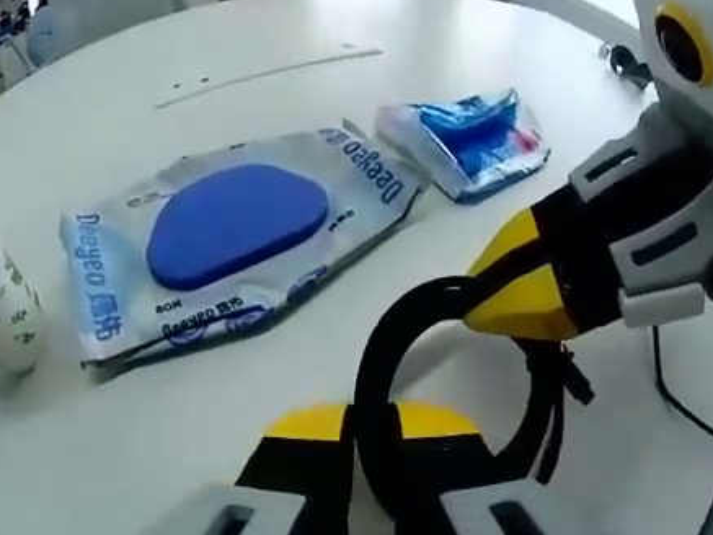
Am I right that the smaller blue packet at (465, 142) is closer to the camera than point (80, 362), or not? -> No
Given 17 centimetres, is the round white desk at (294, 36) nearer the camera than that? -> No
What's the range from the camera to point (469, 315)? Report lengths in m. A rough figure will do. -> 0.14
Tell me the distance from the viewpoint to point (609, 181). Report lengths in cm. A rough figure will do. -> 11
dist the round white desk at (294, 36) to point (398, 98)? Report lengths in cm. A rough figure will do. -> 25
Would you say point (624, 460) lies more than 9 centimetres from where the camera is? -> Yes
